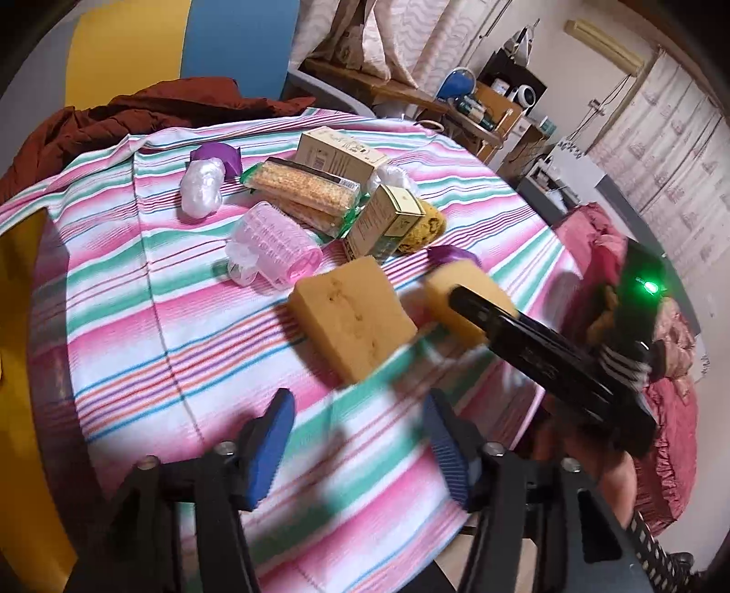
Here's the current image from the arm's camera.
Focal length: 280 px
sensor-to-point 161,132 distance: 22.7 cm
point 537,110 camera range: 169.7 cm
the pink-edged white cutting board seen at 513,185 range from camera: can't see any pink-edged white cutting board
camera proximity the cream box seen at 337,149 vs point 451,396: point 451,396
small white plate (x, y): not in the image
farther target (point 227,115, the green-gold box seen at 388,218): point 227,115
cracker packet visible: yes
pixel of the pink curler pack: 268,247
